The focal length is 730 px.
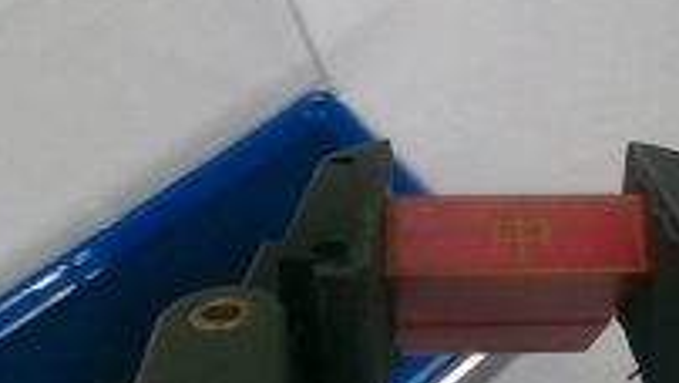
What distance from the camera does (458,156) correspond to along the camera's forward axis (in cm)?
21.0

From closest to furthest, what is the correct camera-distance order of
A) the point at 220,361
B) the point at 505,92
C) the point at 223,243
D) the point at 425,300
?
the point at 220,361, the point at 425,300, the point at 223,243, the point at 505,92

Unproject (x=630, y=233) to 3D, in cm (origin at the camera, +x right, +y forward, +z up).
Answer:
(4.0, 9.6, -0.6)

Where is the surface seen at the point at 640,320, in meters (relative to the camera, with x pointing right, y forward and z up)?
(0.042, 0.097, -0.018)

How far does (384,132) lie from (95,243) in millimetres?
83

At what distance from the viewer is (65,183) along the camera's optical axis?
22.0 centimetres

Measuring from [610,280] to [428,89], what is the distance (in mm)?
134

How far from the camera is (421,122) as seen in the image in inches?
8.56

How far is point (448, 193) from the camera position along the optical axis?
204mm

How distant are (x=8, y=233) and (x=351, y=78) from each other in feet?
0.342

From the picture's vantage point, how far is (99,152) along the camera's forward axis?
22.4 cm

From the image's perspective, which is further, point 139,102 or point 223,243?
point 139,102

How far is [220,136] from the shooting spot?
8.76 inches

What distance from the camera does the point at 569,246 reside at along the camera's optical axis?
0.316ft

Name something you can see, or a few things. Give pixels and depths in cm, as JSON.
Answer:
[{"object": "small red rectangular stamp", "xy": [515, 270], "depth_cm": 9.6}]

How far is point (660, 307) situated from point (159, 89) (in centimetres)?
17.8

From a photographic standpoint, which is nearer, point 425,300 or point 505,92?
point 425,300

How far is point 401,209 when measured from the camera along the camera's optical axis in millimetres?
101
